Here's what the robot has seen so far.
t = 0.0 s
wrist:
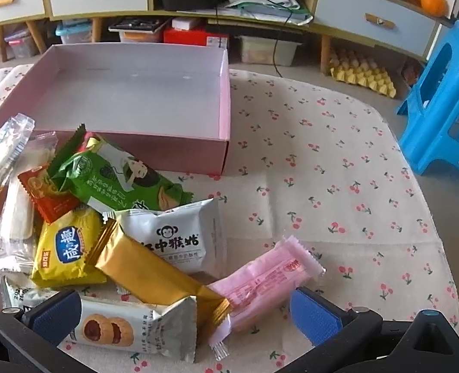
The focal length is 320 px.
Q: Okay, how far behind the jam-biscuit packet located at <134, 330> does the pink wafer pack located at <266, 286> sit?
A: 0.039 m.
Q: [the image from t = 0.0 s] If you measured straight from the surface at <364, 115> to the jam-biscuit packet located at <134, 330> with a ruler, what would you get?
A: 0.407 m.
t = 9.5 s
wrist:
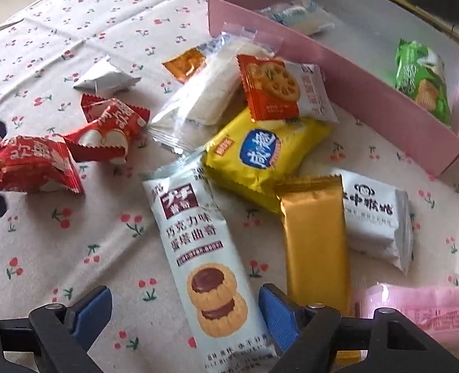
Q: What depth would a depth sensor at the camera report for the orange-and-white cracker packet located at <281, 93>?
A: 0.208 m.
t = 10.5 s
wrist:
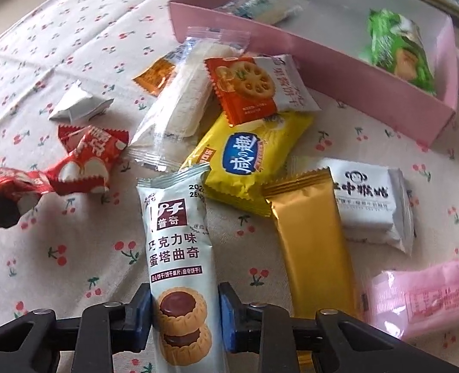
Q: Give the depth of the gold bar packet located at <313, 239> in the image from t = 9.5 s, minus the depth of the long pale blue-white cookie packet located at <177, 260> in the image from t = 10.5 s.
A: 0.042 m.
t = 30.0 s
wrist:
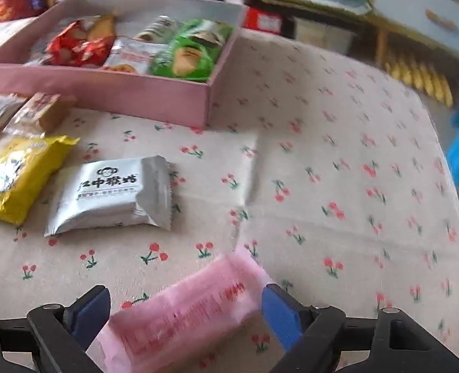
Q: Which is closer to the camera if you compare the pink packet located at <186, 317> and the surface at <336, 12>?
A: The pink packet located at <186, 317>.
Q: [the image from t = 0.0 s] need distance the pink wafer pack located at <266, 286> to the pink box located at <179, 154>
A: 0.145 m.
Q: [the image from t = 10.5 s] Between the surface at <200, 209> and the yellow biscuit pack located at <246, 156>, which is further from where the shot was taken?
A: The yellow biscuit pack located at <246, 156>.
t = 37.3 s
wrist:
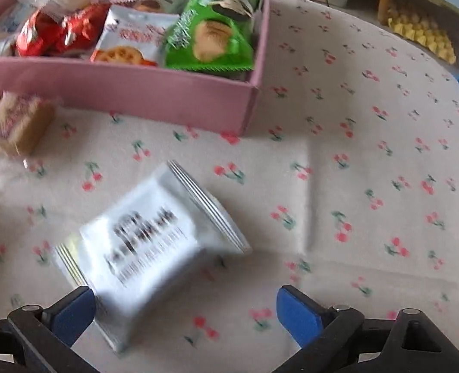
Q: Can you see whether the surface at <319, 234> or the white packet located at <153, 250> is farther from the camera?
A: The surface at <319, 234>.
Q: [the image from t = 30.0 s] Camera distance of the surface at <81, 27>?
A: 0.302 m.
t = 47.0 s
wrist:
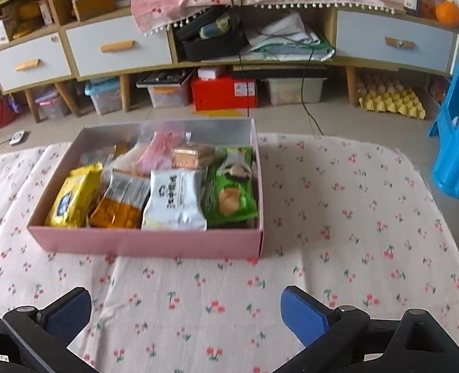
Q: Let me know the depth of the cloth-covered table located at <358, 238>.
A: 0.333 m.
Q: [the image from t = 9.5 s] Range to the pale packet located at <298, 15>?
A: 0.292 m.
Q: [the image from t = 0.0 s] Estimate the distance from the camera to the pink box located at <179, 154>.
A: 0.294 m.
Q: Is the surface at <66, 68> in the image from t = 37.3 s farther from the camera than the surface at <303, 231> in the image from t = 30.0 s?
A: No.
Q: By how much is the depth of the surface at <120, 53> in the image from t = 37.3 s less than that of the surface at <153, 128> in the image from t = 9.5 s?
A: 0.034 m.
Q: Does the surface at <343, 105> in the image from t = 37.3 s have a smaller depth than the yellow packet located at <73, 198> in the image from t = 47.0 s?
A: Yes.
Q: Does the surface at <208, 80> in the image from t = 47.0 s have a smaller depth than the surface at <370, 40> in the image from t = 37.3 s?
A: No.
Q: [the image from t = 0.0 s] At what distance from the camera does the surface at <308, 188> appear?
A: 0.322 m.
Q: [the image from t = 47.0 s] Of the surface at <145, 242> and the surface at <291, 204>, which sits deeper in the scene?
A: The surface at <291, 204>.
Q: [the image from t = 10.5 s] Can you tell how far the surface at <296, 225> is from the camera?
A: 0.169 m.
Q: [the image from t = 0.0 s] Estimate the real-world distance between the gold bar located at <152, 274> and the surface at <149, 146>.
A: 0.126 m.
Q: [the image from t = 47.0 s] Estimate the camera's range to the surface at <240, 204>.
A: 0.330 m.
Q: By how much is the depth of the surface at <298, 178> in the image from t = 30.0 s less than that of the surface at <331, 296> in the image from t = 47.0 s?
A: 0.041 m.
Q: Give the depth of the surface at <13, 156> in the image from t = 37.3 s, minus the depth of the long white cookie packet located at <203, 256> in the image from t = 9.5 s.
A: 0.022 m.
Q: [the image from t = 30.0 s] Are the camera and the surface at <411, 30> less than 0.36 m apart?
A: No.
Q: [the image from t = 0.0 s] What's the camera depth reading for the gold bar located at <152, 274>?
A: 0.207 m.
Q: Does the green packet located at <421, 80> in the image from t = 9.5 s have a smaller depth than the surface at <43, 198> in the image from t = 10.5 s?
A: No.
